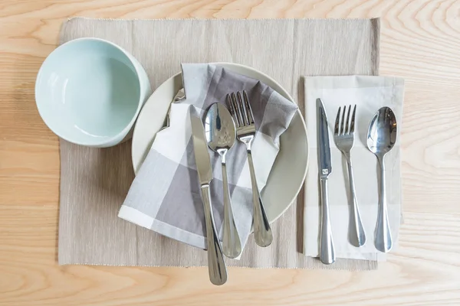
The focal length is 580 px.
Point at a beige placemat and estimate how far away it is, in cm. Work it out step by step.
Position in the image: (162, 61)
Edge pixels: (58, 256), (378, 20)
Apparent size = sqrt((378 - 58)^2 + (256 - 20)^2) = 398 px
Real size ≈ 56.3 cm
Distance = focal length * real size / apparent size = 580 * 56.3 / 398 = 82.0 cm
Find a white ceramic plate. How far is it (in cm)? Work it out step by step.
Position in the image: (285, 157)
Edge pixels: (144, 105), (305, 170)
Apparent size = sqrt((305 - 144)^2 + (170 - 105)^2) = 174 px
Real size ≈ 22.3 cm
Distance = focal length * real size / apparent size = 580 * 22.3 / 174 = 74.3 cm
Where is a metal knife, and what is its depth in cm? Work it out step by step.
Position in the image: (205, 195)
Edge pixels: (195, 115), (219, 284)
Apparent size = sqrt((219 - 195)^2 + (284 - 115)^2) = 171 px
Real size ≈ 21.9 cm
Distance = focal length * real size / apparent size = 580 * 21.9 / 171 = 74.3 cm
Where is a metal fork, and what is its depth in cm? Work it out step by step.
Position in the image: (248, 139)
Edge pixels: (238, 92), (264, 245)
Apparent size = sqrt((264 - 238)^2 + (245 - 92)^2) = 155 px
Real size ≈ 20.2 cm
Distance = focal length * real size / apparent size = 580 * 20.2 / 155 = 75.6 cm
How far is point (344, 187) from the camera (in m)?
0.809
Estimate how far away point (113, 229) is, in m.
0.826
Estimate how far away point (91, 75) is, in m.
0.797
